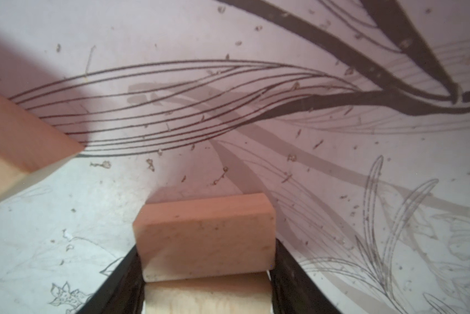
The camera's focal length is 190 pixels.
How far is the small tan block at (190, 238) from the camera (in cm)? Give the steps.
Actual span ≈ 5.9 cm
Edges: (136, 244), (275, 231)
Apparent span = √((275 − 136)² + (244 − 231)²) = 140 px
Distance = focal length × actual span ÷ apparent span = 190 × 5.9 ÷ 140 = 8.0 cm
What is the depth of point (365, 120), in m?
0.08
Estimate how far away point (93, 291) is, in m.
0.10
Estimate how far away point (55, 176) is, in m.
0.09
